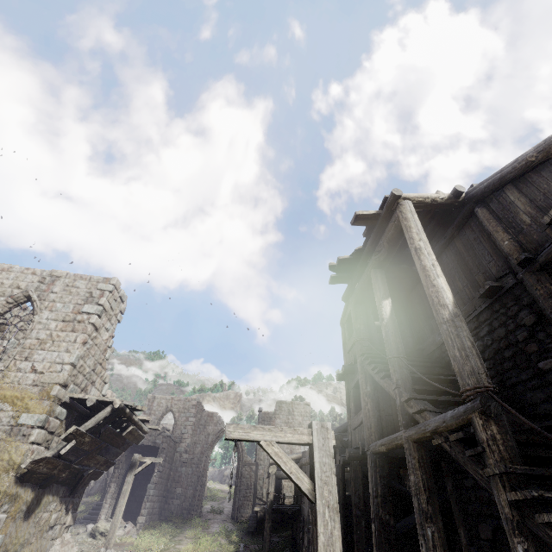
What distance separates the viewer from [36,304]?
11297mm

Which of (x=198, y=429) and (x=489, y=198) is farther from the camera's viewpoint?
(x=198, y=429)

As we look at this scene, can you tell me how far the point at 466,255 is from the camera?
7.84 meters

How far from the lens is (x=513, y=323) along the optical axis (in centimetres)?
613

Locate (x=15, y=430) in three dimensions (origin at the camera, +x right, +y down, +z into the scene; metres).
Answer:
(-8.16, 4.86, 8.66)

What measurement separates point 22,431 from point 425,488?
1136 centimetres

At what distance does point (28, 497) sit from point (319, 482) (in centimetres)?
1081

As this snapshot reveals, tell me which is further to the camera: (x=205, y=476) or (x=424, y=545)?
(x=205, y=476)

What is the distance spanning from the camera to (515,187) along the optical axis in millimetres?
6445

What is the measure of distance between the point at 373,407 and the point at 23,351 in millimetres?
12376

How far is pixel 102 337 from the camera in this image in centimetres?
1214

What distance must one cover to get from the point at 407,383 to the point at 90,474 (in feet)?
43.0

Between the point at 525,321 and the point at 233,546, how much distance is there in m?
22.1

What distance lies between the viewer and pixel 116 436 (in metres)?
11.5

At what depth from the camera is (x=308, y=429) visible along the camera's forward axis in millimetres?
3998

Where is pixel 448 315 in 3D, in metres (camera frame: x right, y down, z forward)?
(3.14, 0.72, 5.04)

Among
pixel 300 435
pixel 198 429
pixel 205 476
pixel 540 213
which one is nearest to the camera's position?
pixel 300 435

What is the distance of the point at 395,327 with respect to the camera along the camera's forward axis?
7.48m

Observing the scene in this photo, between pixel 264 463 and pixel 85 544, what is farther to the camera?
pixel 264 463

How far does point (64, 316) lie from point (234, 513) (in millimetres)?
26324

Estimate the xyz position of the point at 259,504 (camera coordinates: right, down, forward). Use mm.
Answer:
(-1275, 17359, 20922)

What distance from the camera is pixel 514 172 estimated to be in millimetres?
6352

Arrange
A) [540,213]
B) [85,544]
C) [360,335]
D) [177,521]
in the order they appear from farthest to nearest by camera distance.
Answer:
[177,521]
[85,544]
[360,335]
[540,213]
